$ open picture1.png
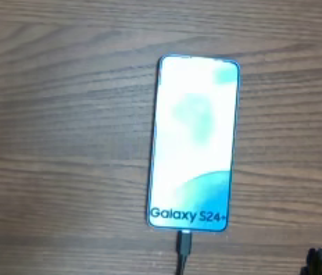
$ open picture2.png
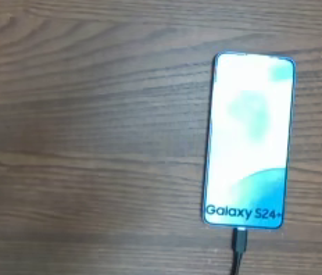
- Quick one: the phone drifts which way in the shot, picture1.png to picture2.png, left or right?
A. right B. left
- A
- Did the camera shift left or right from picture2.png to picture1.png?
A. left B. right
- B
